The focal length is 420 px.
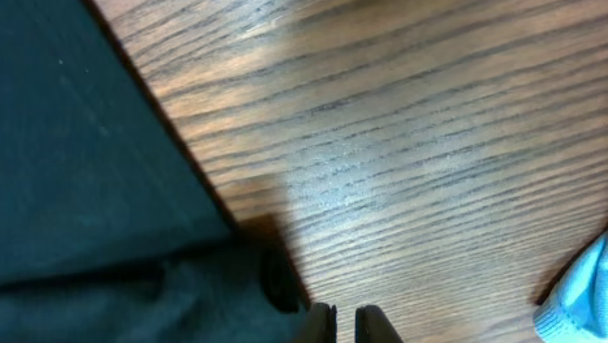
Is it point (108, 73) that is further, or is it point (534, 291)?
point (534, 291)

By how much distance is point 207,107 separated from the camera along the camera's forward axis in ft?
0.48

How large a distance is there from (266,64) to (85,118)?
68 millimetres

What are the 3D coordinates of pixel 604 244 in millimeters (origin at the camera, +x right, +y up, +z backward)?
(121, -29, -158)

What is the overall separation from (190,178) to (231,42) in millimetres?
56

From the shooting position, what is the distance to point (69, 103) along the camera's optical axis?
15.1 cm

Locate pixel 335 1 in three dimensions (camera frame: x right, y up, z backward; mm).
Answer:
(9, 49, -123)

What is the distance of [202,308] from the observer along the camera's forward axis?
0.18 meters

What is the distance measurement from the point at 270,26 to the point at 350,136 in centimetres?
4.5

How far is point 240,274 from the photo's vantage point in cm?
17.5

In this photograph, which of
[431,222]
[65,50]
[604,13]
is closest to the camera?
[604,13]

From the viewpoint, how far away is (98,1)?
0.429 ft

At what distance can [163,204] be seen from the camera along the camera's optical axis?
0.17 metres

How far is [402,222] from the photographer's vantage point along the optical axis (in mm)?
166

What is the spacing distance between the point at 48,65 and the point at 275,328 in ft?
0.43

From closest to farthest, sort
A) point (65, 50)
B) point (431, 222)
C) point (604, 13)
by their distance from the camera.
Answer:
point (604, 13) → point (65, 50) → point (431, 222)

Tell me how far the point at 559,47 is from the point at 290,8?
8.2 centimetres

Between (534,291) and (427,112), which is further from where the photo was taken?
(534,291)

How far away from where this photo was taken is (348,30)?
0.13 metres

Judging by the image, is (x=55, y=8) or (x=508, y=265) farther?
(x=508, y=265)

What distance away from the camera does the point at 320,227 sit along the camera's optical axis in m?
0.17

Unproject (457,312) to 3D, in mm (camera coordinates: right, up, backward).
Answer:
(73, -67, -193)

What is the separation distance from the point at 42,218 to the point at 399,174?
0.479ft
